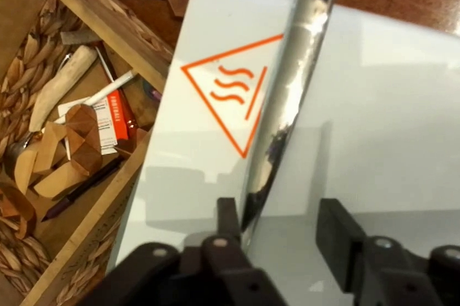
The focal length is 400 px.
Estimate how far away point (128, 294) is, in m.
0.10
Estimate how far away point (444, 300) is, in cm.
11.6
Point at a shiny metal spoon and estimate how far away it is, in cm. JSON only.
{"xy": [287, 91], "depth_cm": 16.7}
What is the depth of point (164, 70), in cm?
30.5
